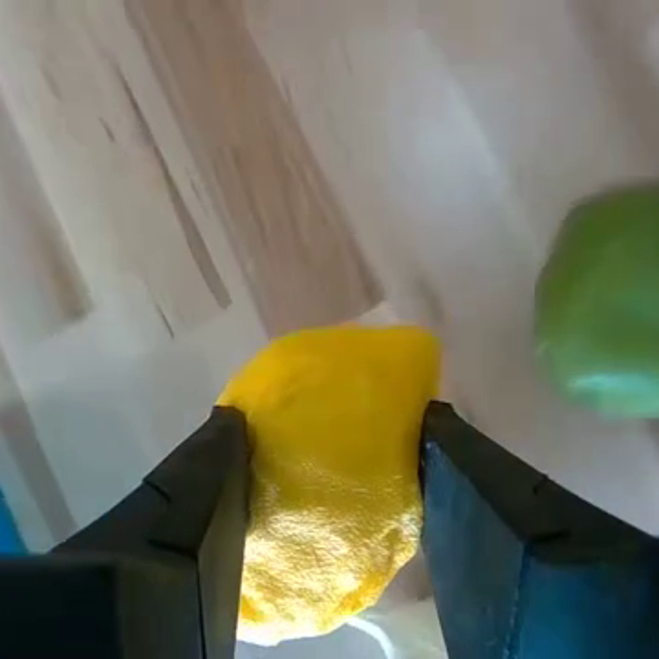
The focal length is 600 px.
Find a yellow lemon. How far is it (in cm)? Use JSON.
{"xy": [326, 460], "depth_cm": 10.0}
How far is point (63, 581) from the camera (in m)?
0.034
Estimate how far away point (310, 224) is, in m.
0.179
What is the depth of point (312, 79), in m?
0.178
